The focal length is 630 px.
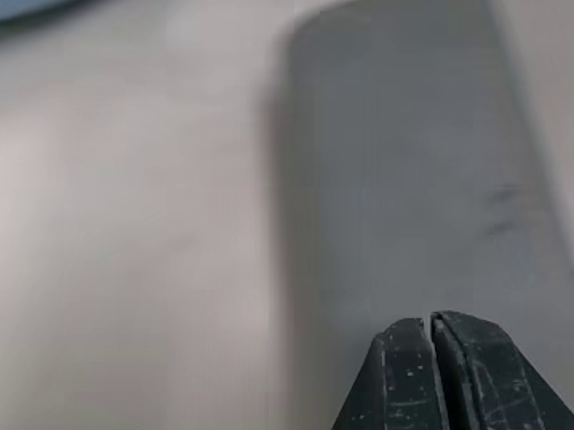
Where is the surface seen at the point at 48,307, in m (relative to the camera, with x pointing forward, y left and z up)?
(0.185, 0.067, -0.027)

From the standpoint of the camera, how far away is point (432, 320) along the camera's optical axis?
89 millimetres

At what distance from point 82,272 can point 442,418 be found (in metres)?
0.14

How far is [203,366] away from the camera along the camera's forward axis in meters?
0.17

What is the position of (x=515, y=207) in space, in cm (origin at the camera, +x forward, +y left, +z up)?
(11.7, -4.4, 0.2)

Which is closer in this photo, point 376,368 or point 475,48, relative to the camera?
point 376,368

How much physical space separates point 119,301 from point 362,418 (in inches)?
4.83

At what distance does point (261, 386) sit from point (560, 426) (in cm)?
10.4

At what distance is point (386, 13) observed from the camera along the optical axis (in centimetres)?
14.8

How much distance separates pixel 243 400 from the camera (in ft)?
0.52

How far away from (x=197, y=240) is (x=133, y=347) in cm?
3.4

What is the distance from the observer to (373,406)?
71 mm

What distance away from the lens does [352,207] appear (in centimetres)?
13.1

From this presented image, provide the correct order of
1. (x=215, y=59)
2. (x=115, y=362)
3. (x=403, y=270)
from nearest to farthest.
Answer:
(x=403, y=270) → (x=115, y=362) → (x=215, y=59)

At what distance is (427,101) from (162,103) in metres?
0.10

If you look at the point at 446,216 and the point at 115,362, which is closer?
the point at 446,216

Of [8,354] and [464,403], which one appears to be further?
[8,354]

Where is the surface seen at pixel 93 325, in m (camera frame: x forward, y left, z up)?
(0.179, 0.053, -0.031)

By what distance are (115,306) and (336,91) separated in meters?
0.09

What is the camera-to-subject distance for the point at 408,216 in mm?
124

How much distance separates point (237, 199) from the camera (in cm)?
18.4

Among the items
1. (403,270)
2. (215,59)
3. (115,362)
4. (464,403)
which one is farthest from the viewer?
(215,59)

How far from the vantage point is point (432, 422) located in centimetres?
6.7
